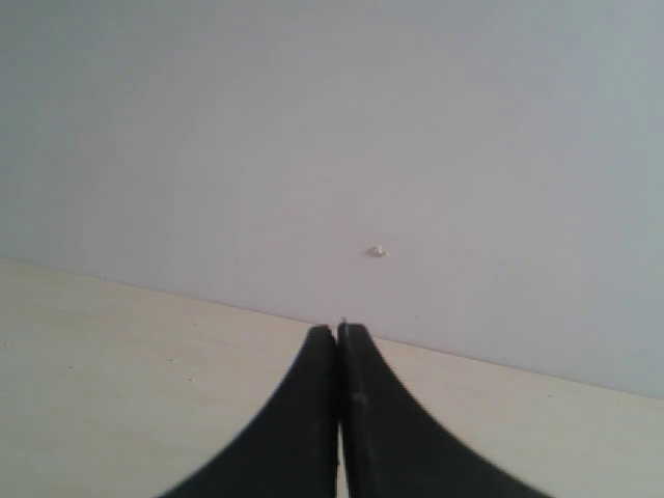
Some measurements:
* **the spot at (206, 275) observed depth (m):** 0.663
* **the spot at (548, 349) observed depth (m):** 0.697
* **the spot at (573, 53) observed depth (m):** 0.564
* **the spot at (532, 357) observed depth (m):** 0.702
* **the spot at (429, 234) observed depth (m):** 0.641
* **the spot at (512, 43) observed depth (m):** 0.561
